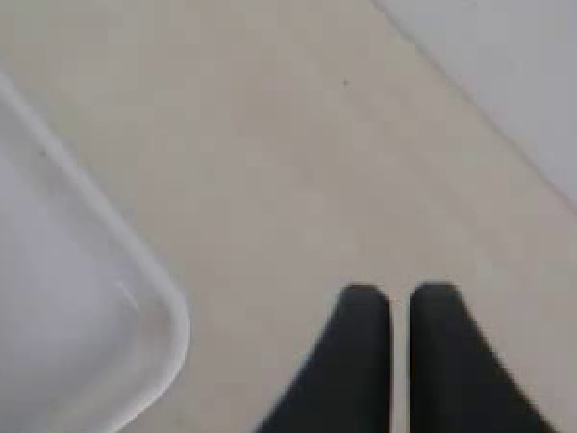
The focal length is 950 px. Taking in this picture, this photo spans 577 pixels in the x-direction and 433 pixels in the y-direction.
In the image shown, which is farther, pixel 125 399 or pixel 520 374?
pixel 520 374

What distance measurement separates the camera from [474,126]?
463 mm

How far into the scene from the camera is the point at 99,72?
409 millimetres

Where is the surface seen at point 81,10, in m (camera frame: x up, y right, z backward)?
(0.090, -0.089, -0.421)

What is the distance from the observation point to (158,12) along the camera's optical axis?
0.434 meters

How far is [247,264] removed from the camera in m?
0.389

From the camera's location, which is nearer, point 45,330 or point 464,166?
point 45,330

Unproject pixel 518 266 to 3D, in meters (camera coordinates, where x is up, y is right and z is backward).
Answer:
(-0.024, 0.105, -0.432)

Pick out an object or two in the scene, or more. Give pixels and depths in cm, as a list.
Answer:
- white tray (91, 254): 36.9 cm

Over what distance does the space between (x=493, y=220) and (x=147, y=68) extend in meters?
0.171

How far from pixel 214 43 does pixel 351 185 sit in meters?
0.091

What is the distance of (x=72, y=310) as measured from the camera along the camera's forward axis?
0.358 metres

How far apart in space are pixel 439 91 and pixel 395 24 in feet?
0.141

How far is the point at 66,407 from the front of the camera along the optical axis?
13.48 inches

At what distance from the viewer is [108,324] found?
14.16 inches

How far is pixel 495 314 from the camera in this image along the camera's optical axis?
415 millimetres
